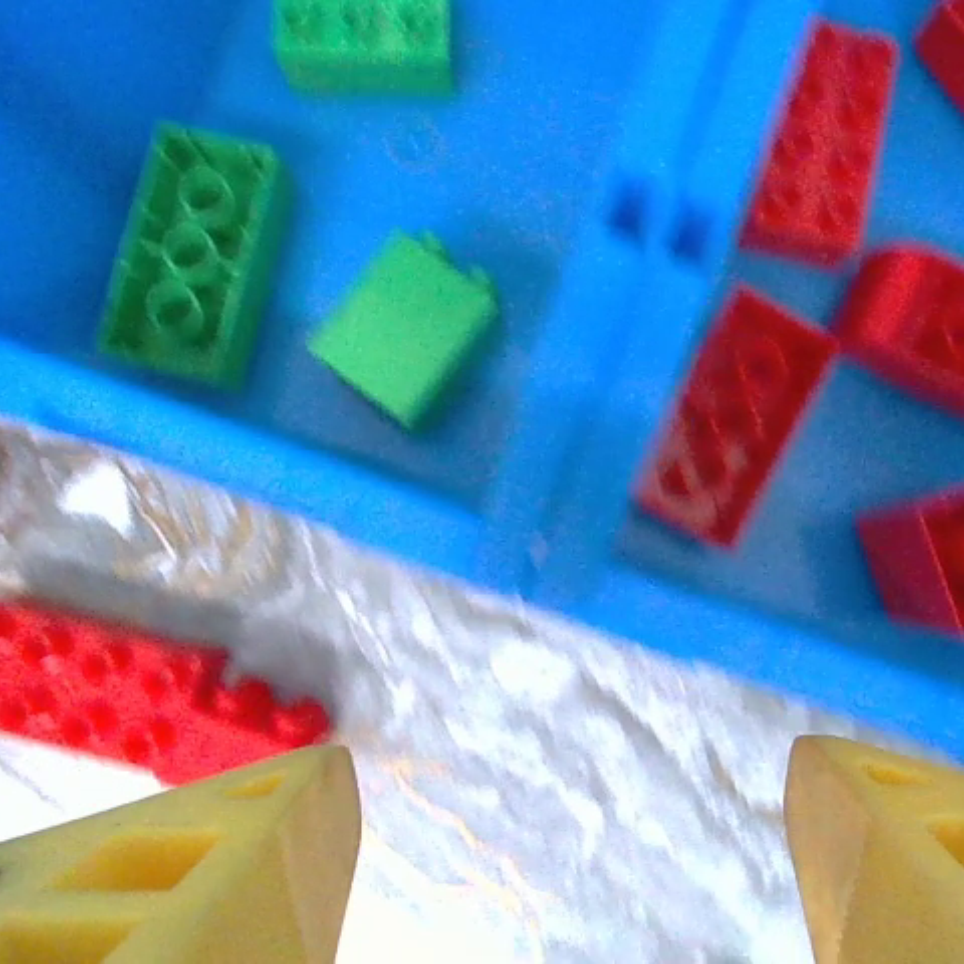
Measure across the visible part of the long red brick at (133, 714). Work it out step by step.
True span ~ 3.1 cm
Endpoints: (120, 762), (154, 640)
Span in pixels = sqrt((154 - 120)**2 + (762 - 640)**2) = 127 px
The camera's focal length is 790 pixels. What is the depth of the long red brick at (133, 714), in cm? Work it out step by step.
Distance from the camera = focal length * true span / span in pixels = 790 * 3.1 / 127 = 19.3 cm
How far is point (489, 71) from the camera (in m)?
0.24
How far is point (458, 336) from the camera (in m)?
0.20
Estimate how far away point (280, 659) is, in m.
0.22
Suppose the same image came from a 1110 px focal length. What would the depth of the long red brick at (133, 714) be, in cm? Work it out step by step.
Distance from the camera = focal length * true span / span in pixels = 1110 * 3.1 / 127 = 27.1 cm
